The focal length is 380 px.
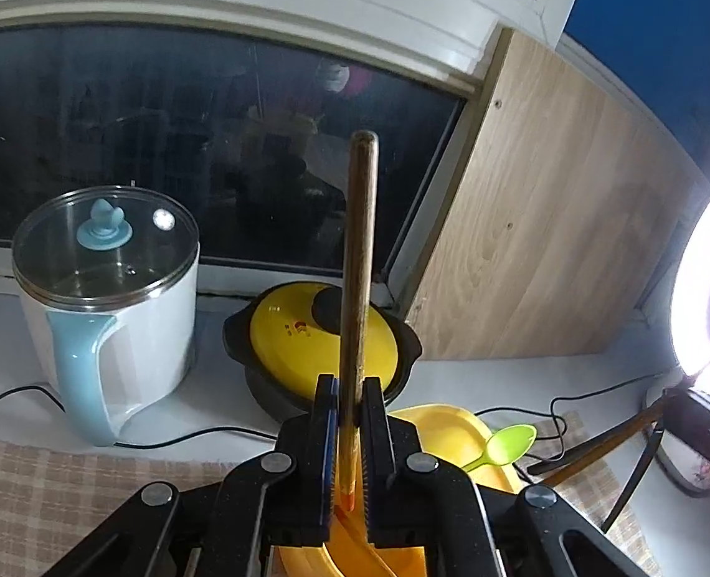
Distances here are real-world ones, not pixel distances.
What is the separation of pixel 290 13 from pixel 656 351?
1133mm

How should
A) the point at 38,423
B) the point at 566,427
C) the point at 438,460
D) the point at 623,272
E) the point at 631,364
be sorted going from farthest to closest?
the point at 631,364, the point at 623,272, the point at 566,427, the point at 38,423, the point at 438,460

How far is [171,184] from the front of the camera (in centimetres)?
39.6

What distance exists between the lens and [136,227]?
283 millimetres

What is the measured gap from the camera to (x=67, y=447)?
247mm

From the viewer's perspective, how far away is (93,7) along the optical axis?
0.679 ft

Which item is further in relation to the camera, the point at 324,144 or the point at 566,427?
the point at 566,427

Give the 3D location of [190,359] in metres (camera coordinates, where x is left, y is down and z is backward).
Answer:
(0.164, 0.071, -0.355)

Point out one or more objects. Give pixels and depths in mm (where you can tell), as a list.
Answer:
- wooden stick [358,283]
- yellow tub [444,432]: 260 mm
- kettle [114,314]: 221 mm
- green spoon [507,445]: 232 mm

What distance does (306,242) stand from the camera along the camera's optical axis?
503mm

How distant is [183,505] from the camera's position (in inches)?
2.55

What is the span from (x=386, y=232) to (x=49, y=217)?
0.411 meters

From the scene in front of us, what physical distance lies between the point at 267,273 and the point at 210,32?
12.34 inches

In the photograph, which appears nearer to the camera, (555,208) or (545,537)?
(545,537)

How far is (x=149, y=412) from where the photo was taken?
0.312 metres

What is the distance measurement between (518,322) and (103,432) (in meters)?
0.523

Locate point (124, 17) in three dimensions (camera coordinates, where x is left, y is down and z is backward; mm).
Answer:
(210, -251, -240)

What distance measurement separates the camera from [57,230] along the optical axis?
244 mm
